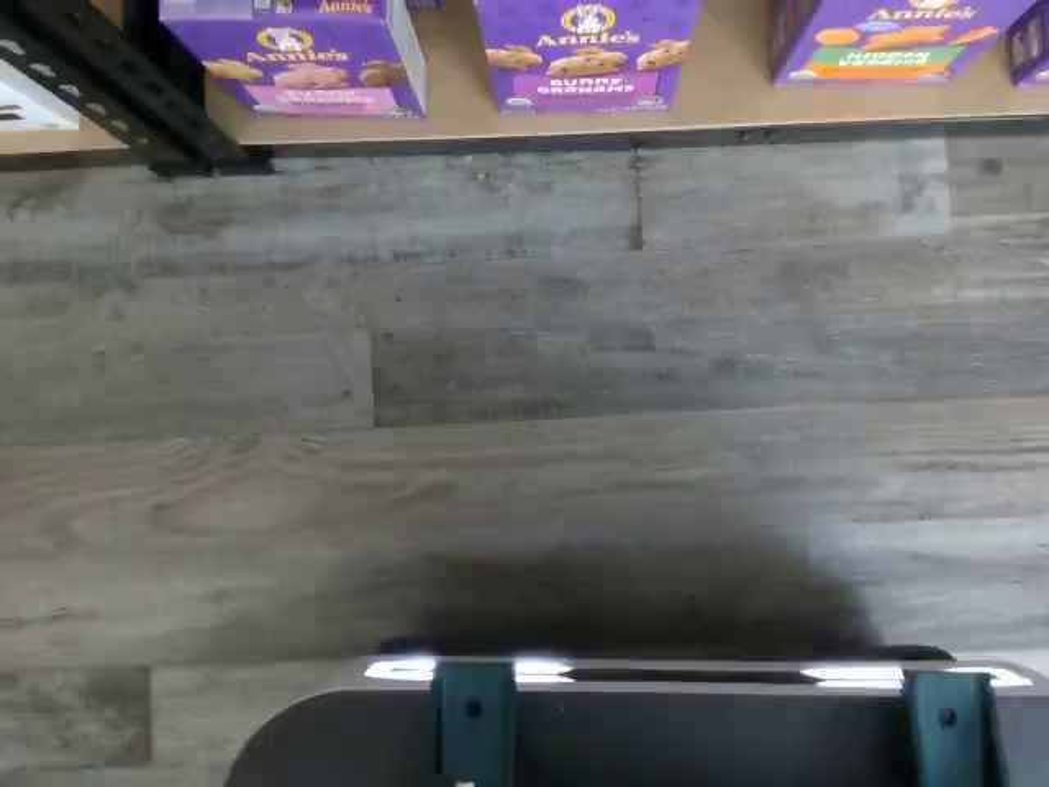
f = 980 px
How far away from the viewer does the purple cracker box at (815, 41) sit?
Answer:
Roughly 70.0 cm.
